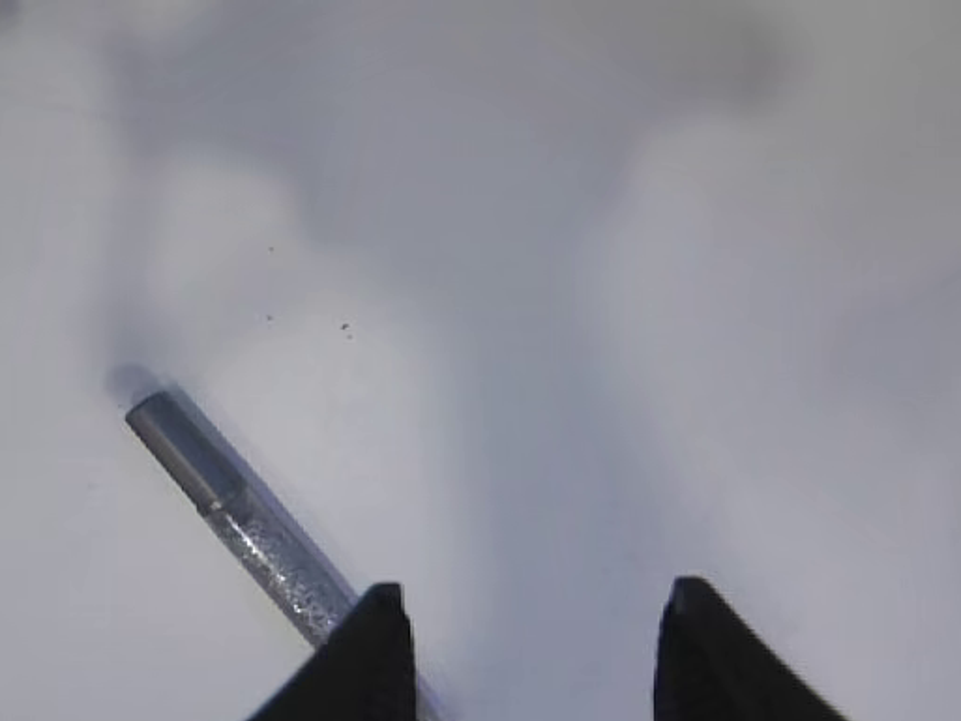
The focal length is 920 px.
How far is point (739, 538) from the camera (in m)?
0.286
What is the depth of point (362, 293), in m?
0.243
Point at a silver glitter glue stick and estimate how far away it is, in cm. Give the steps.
Position in the image: (285, 566)
Opposite edges: (216, 534), (260, 497)
Size in the image = sqrt((260 - 216)^2 + (534 - 497)^2) = 57 px
Physical size: about 1.4 cm
Distance from the camera = focal length * physical size / size in the image = 920 * 1.4 / 57 = 22.6 cm
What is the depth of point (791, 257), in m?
0.266
